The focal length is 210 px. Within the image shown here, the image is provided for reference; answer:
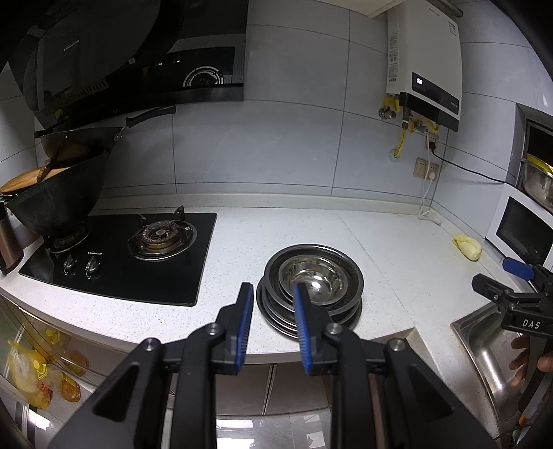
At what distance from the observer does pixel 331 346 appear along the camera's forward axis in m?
0.070

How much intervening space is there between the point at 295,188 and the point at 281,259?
404 mm

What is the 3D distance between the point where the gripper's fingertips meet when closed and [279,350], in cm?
21.9

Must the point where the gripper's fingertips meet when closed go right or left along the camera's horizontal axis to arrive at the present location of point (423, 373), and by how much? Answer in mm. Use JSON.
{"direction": "right", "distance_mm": 50}

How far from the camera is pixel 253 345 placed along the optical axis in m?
0.296

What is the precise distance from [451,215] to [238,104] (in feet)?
3.172

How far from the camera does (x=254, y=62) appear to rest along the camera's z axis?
1.635 ft

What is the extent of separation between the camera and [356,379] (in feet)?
0.164

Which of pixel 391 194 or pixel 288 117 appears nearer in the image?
pixel 288 117

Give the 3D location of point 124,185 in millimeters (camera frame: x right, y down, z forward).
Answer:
(-562, -173, 641)

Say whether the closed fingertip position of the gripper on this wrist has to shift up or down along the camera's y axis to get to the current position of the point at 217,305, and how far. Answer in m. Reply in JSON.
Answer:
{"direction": "down", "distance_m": 0.099}

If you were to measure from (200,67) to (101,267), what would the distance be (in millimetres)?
600

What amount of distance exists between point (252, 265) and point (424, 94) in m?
0.743

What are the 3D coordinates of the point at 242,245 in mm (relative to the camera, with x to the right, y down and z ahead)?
(-81, 34, 540)

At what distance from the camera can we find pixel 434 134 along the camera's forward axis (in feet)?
2.129

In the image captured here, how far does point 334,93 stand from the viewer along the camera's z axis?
57.1 centimetres

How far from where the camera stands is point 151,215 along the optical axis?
631 mm

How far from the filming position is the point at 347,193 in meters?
0.771

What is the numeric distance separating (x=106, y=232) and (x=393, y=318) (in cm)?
79.8

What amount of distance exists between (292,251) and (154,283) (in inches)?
11.49

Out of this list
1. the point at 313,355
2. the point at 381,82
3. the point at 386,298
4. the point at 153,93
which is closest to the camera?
the point at 313,355

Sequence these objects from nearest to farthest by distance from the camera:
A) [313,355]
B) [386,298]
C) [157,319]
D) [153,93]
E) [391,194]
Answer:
1. [313,355]
2. [157,319]
3. [386,298]
4. [153,93]
5. [391,194]

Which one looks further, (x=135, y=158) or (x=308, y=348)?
(x=135, y=158)

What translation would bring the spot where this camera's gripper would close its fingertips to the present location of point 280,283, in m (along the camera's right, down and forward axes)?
(0.010, 0.051, 0.215)

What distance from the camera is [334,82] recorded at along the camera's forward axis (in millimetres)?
550

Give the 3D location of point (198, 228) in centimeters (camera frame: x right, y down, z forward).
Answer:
(-21.5, -1.0, 58.5)

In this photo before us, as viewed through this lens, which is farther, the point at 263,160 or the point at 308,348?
the point at 263,160
